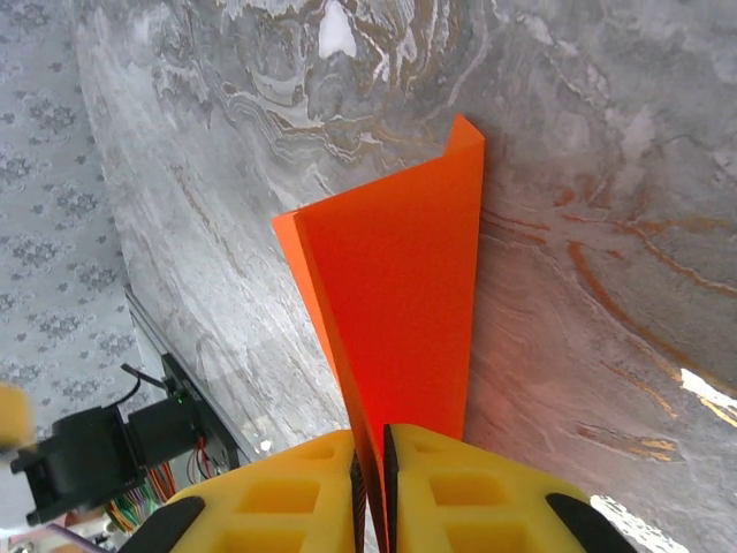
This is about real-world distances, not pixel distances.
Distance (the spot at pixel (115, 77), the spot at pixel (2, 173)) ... 29.1 centimeters
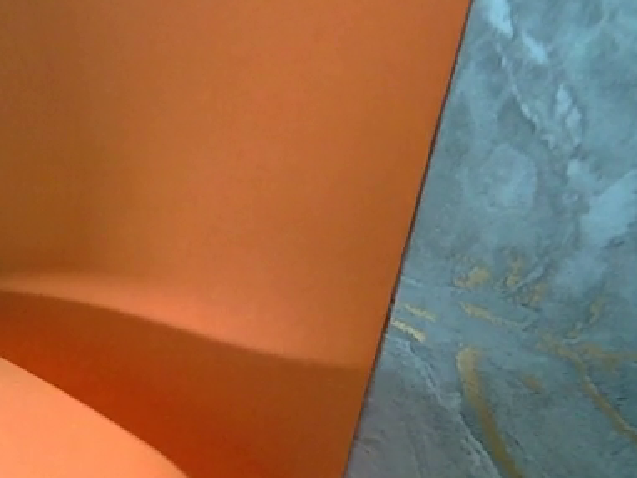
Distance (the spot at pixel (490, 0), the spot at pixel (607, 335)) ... 4.8 centimeters
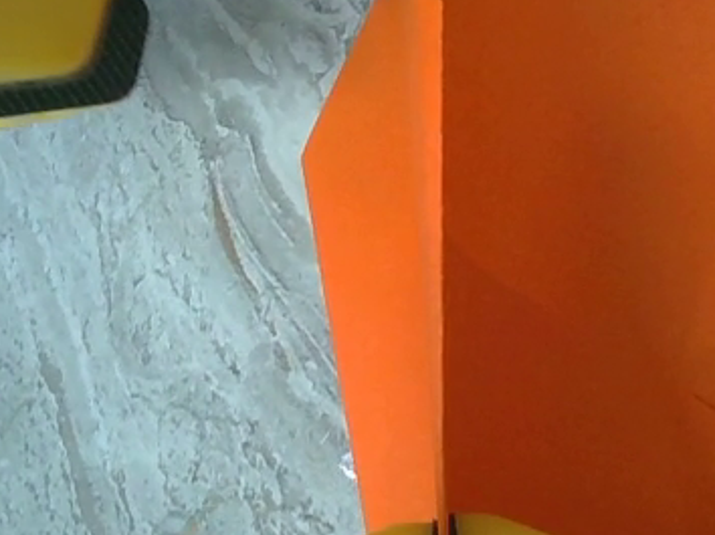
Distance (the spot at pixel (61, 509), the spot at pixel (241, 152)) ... 8.2 centimeters
